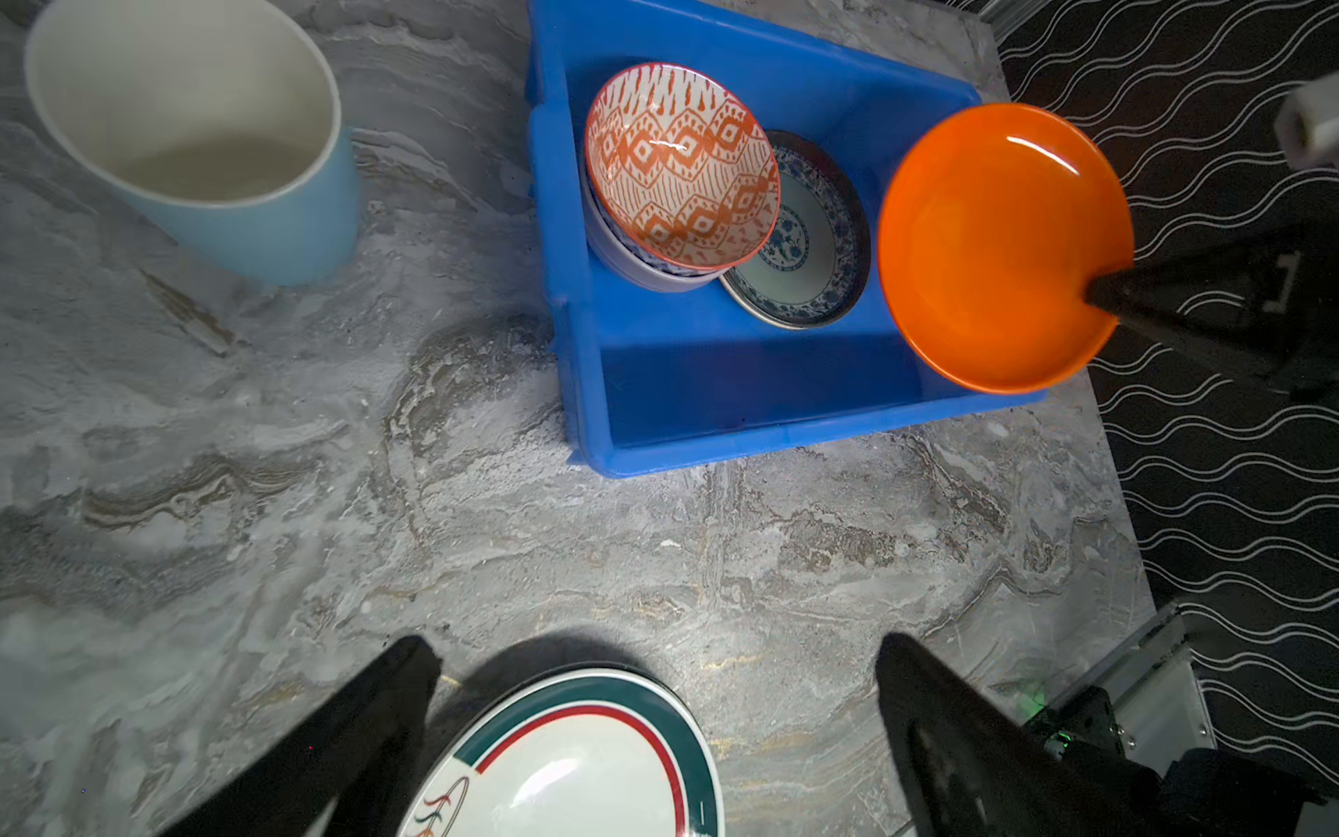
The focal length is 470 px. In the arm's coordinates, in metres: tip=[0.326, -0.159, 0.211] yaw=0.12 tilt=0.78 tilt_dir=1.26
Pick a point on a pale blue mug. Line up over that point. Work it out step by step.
Pale blue mug: at (188, 94)
Going straight down, the gripper lands at: (519, 561)
Gap right in the image ≈ -0.153 m
Gap up in the image ≈ 0.183 m
Image right, in the arm's axes = (cos(yaw), sin(yaw)) = (cos(0.12), sin(0.12)) = (0.993, 0.120)
Image up, in the arm's axes = (-sin(yaw), cos(yaw)) = (-0.120, 0.993)
Move = gap right * image right + gap up * image up = -0.153 * (0.993, 0.120) + 0.183 * (-0.120, 0.993) = (-0.174, 0.163) m
New position = tip + move = (0.326, -0.159) + (-0.174, 0.163) = (0.152, 0.004) m
Length of the move = sqrt((-0.174)^2 + 0.163^2) = 0.238 m
Lined up before the move (within 0.02 m)? 0.238 >= 0.02, so no
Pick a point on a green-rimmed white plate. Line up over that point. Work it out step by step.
Green-rimmed white plate: at (588, 757)
Going straight down, the gripper lands at: (519, 561)
Gap right in the image ≈ 0.043 m
Gap up in the image ≈ -0.100 m
Image right, in the arm's axes = (cos(yaw), sin(yaw)) = (cos(0.12), sin(0.12)) = (0.993, 0.120)
Image up, in the arm's axes = (-sin(yaw), cos(yaw)) = (-0.120, 0.993)
Move = gap right * image right + gap up * image up = 0.043 * (0.993, 0.120) + (-0.100) * (-0.120, 0.993) = (0.055, -0.094) m
New position = tip + move = (0.326, -0.159) + (0.055, -0.094) = (0.381, -0.253) m
Length of the move = sqrt(0.055^2 + (-0.094)^2) = 0.109 m
Lined up before the move (within 0.02 m)? 0.109 >= 0.02, so no
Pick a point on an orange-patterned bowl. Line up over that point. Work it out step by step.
Orange-patterned bowl: at (681, 161)
Going straight down, the gripper lands at: (519, 561)
Gap right in the image ≈ 0.080 m
Gap up in the image ≈ 0.234 m
Image right, in the arm's axes = (cos(yaw), sin(yaw)) = (cos(0.12), sin(0.12)) = (0.993, 0.120)
Image up, in the arm's axes = (-sin(yaw), cos(yaw)) = (-0.120, 0.993)
Move = gap right * image right + gap up * image up = 0.080 * (0.993, 0.120) + 0.234 * (-0.120, 0.993) = (0.051, 0.242) m
New position = tip + move = (0.326, -0.159) + (0.051, 0.242) = (0.377, 0.083) m
Length of the move = sqrt(0.051^2 + 0.242^2) = 0.247 m
Lined up before the move (within 0.02 m)? 0.247 >= 0.02, so no
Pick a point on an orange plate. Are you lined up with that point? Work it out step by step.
Orange plate: at (1006, 213)
Going straight down, the gripper lands at: (519, 561)
Gap right in the image ≈ 0.250 m
Gap up in the image ≈ 0.187 m
Image right, in the arm's axes = (cos(yaw), sin(yaw)) = (cos(0.12), sin(0.12)) = (0.993, 0.120)
Image up, in the arm's axes = (-sin(yaw), cos(yaw)) = (-0.120, 0.993)
Move = gap right * image right + gap up * image up = 0.250 * (0.993, 0.120) + 0.187 * (-0.120, 0.993) = (0.226, 0.216) m
New position = tip + move = (0.326, -0.159) + (0.226, 0.216) = (0.552, 0.057) m
Length of the move = sqrt(0.226^2 + 0.216^2) = 0.313 m
Lined up (within 0.02 m)? 0.313 >= 0.02, so no
